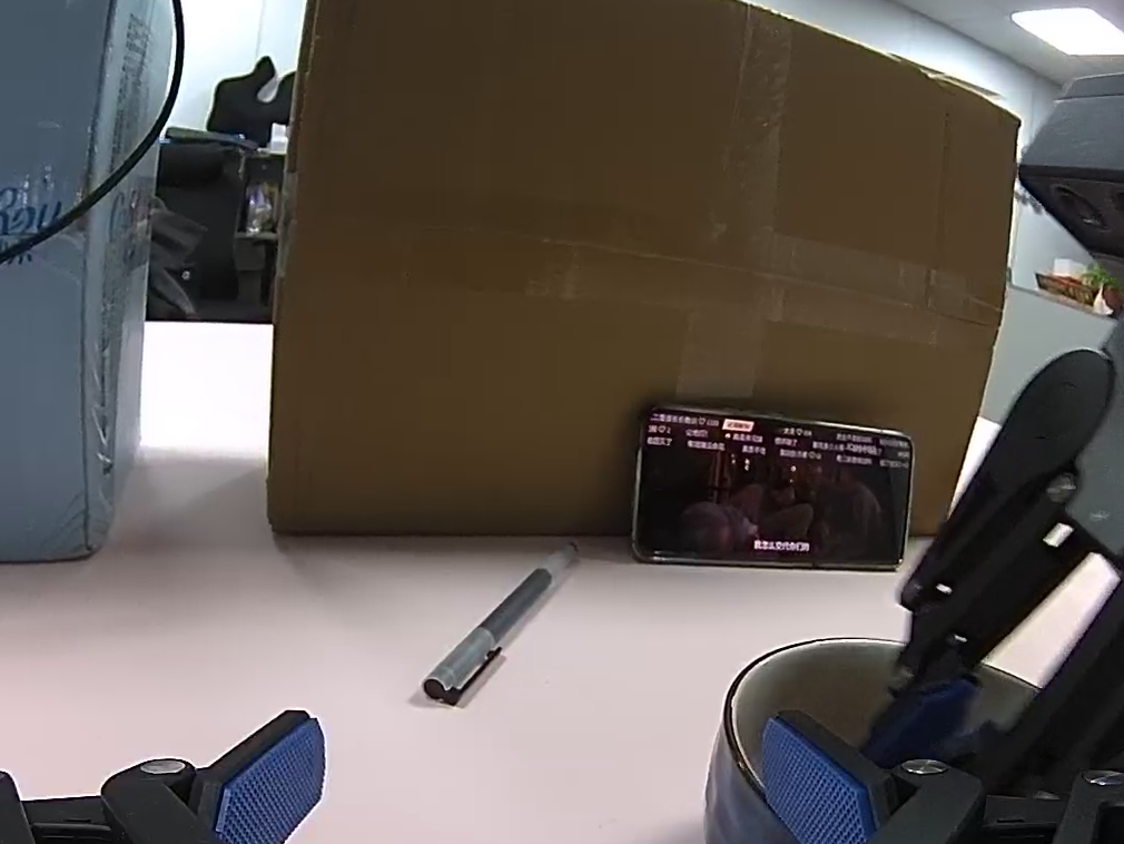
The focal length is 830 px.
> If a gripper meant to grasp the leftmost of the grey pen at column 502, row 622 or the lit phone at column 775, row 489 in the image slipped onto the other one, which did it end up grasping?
The lit phone
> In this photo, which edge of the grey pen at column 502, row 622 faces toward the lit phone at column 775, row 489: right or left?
Right
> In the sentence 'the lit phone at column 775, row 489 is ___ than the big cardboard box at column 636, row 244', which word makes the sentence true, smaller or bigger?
Smaller
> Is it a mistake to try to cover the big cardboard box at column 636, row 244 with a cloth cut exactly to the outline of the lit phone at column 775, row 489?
Yes
